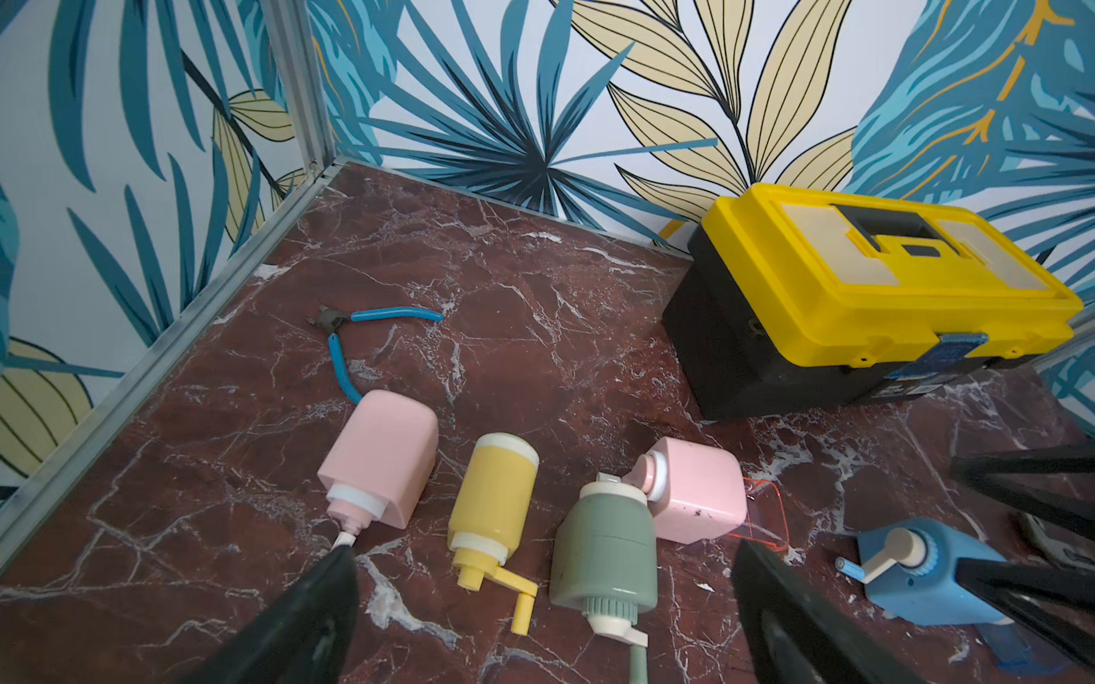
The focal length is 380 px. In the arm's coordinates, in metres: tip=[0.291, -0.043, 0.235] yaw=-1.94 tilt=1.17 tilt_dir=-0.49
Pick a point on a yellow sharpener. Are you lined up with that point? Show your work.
Yellow sharpener: pixel (494, 491)
Where the gripper would land if lowered vertically: (458, 630)
Error right in the picture ≈ 0.006 m
Error up in the picture ≈ 0.061 m
Picture right, in the arm's axes = (cos(yaw), sin(yaw)) = (cos(-1.94), sin(-1.94)) = (-0.361, -0.933)
Picture up, in the arm's axes = (-sin(yaw), cos(yaw)) = (0.933, -0.361)
Move = error right * picture right + error up * picture up = 0.006 * (-0.361, -0.933) + 0.061 * (0.933, -0.361) = (0.055, -0.028) m
Target = tip + move = (0.291, -0.043) + (0.055, -0.028) = (0.346, -0.071) m
Length of the move = sqrt(0.055^2 + (-0.028)^2) = 0.062 m
Lined up (within 0.02 m)? 0.062 >= 0.02, so no
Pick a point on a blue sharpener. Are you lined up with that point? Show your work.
Blue sharpener: pixel (924, 591)
Where the gripper would land if lowered vertically: (458, 630)
Error right in the picture ≈ 0.354 m
Error up in the picture ≈ 0.022 m
Picture right, in the arm's axes = (cos(yaw), sin(yaw)) = (cos(-1.94), sin(-1.94)) = (-0.361, -0.933)
Picture up, in the arm's axes = (-sin(yaw), cos(yaw)) = (0.933, -0.361)
Move = error right * picture right + error up * picture up = 0.354 * (-0.361, -0.933) + 0.022 * (0.933, -0.361) = (-0.107, -0.338) m
Target = tip + move = (0.291, -0.043) + (-0.107, -0.338) = (0.184, -0.381) m
Length of the move = sqrt((-0.107)^2 + (-0.338)^2) = 0.355 m
Lined up (within 0.02 m)? 0.355 >= 0.02, so no
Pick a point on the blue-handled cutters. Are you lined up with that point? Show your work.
Blue-handled cutters: pixel (332, 321)
Where the gripper would land if lowered vertically: (458, 630)
Error right in the picture ≈ -0.151 m
Error up in the picture ≈ 0.226 m
Picture right, in the arm's axes = (cos(yaw), sin(yaw)) = (cos(-1.94), sin(-1.94)) = (-0.361, -0.933)
Picture up, in the arm's axes = (-sin(yaw), cos(yaw)) = (0.933, -0.361)
Move = error right * picture right + error up * picture up = -0.151 * (-0.361, -0.933) + 0.226 * (0.933, -0.361) = (0.265, 0.059) m
Target = tip + move = (0.291, -0.043) + (0.265, 0.059) = (0.556, 0.016) m
Length of the move = sqrt(0.265^2 + 0.059^2) = 0.271 m
Lined up (within 0.02 m)? 0.271 >= 0.02, so no
